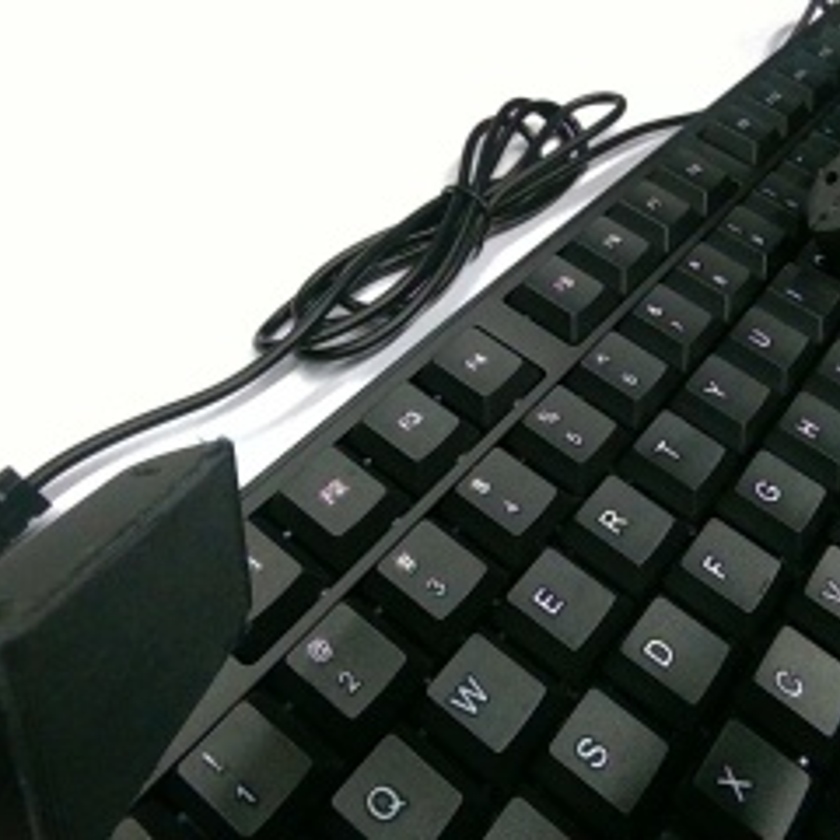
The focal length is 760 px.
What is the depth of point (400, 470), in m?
0.135
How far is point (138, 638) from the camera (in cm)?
6.8
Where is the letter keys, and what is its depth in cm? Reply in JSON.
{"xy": [621, 523], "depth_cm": 13.2}
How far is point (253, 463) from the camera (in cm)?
15.6
